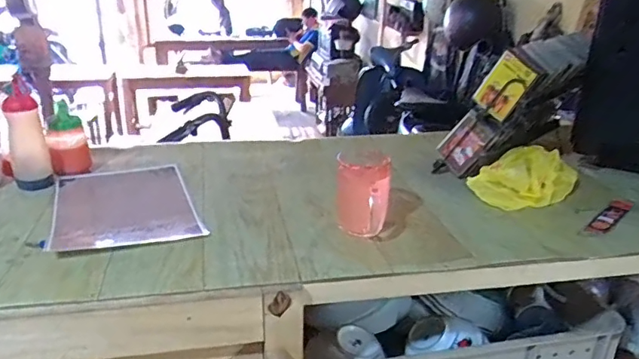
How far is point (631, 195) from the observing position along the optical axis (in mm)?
942

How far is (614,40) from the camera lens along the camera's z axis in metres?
0.94

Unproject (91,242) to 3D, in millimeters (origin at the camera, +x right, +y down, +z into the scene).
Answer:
(-315, 87, 729)

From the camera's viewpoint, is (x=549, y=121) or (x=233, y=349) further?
(x=549, y=121)

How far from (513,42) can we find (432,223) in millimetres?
2155

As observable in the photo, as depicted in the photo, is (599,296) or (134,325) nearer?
(134,325)

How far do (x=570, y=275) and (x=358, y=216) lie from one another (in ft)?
1.02

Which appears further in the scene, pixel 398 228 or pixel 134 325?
pixel 398 228

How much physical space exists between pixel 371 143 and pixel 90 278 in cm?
62.0

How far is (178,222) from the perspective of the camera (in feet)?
2.59

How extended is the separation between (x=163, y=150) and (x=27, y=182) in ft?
0.81

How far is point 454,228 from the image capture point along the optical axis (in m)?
0.81

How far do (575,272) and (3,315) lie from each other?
74.1 cm

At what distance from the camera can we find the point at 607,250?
0.77 m

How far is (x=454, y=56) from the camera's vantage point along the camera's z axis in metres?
2.70

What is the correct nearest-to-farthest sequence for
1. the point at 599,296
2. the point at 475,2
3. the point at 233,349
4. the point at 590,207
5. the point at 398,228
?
1. the point at 233,349
2. the point at 398,228
3. the point at 590,207
4. the point at 599,296
5. the point at 475,2

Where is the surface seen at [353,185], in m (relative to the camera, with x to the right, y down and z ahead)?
(0.048, 0.009, 0.739)

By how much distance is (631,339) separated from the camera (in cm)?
100.9

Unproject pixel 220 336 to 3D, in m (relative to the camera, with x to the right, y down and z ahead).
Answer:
(-0.126, 0.200, 0.671)

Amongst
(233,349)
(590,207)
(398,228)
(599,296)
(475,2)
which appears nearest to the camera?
(233,349)

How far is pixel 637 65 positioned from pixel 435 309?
613 mm

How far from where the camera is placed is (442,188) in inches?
37.31

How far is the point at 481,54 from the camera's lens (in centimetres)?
272.4
